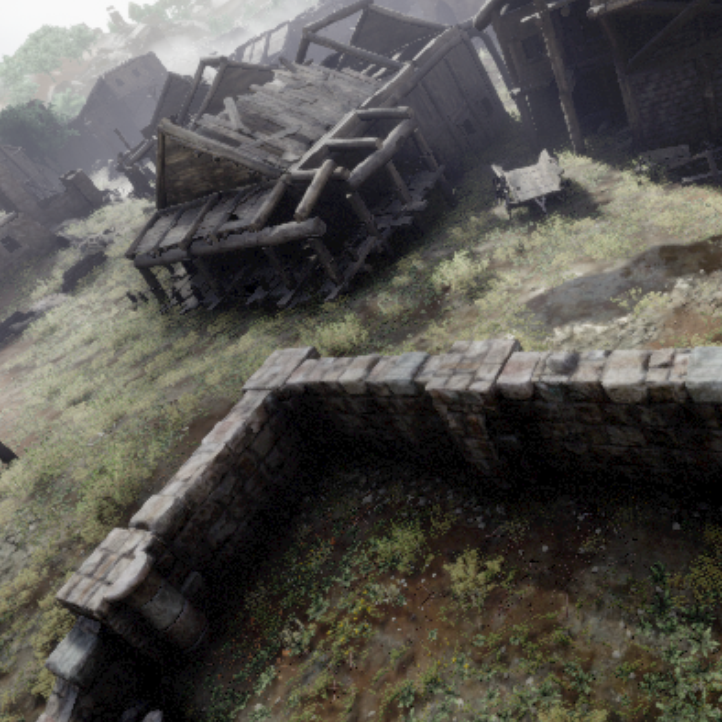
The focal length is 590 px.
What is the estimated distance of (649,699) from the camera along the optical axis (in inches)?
278

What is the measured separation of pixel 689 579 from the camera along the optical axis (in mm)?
7828

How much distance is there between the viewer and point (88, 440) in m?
18.1

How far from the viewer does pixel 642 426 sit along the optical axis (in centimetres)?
833

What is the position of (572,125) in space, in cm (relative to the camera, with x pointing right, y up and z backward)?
(811, 904, -2069)

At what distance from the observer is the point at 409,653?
912cm

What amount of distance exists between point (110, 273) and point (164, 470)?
20.4 metres

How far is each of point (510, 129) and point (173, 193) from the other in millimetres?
16634

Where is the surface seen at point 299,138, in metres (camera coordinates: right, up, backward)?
(-2.26, 8.73, -22.59)

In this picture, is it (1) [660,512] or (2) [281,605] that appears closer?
(1) [660,512]

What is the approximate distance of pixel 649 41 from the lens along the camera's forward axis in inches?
669

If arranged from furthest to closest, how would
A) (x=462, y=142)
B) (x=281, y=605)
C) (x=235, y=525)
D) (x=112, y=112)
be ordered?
(x=112, y=112) > (x=462, y=142) > (x=235, y=525) > (x=281, y=605)

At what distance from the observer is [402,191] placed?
21.4 m

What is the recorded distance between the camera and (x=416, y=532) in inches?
418

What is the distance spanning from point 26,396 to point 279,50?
39752mm

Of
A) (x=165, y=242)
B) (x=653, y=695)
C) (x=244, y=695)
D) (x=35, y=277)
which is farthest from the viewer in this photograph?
(x=35, y=277)

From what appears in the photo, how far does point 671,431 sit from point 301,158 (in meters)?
17.1

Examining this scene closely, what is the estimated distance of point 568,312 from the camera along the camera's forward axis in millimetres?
14210

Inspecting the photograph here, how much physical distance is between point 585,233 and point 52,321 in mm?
24793

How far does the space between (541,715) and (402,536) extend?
371 centimetres

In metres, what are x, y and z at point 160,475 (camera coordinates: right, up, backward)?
(-4.71, -2.67, -15.58)

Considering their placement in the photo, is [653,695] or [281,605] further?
[281,605]
